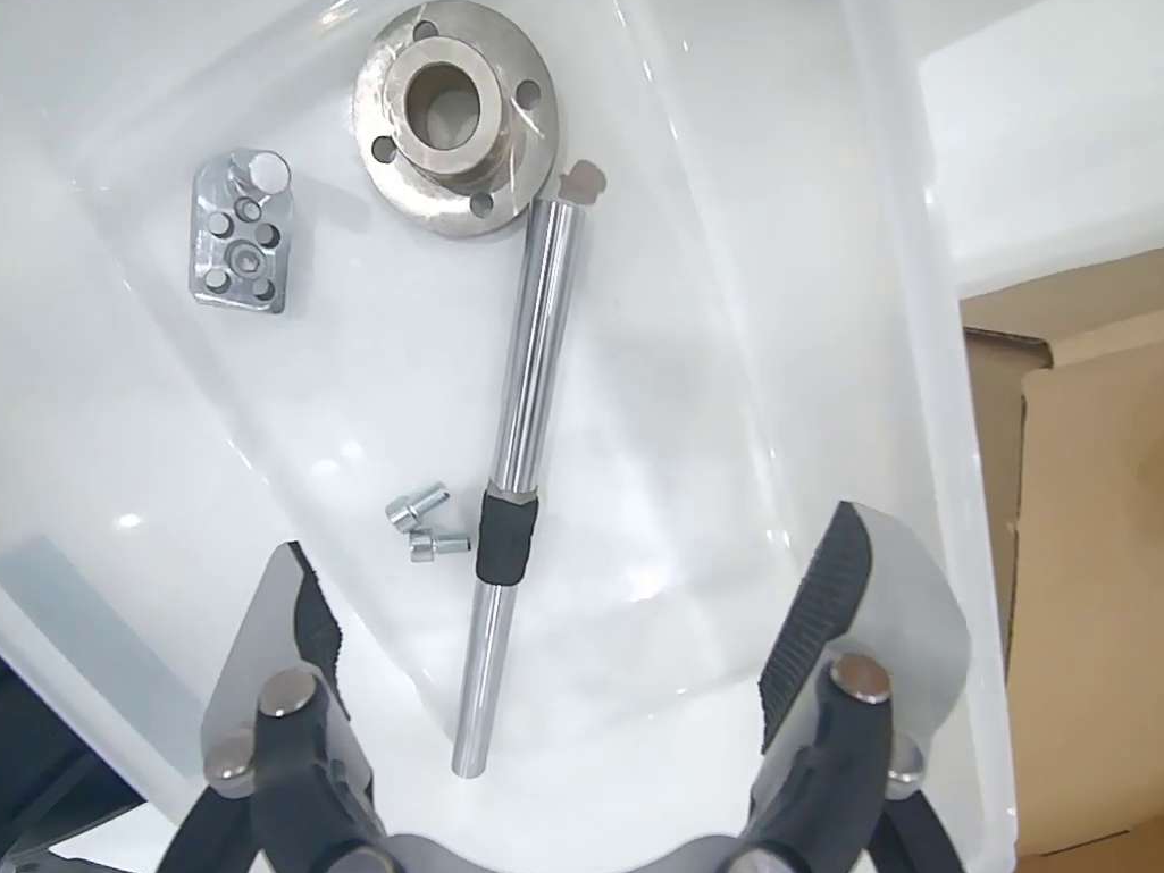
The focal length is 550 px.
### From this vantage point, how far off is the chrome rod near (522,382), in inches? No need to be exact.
It's 7 inches away.

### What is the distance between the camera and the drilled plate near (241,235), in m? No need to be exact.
0.16 meters from the camera.

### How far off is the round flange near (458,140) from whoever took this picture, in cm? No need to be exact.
The round flange near (458,140) sits about 15 centimeters away.

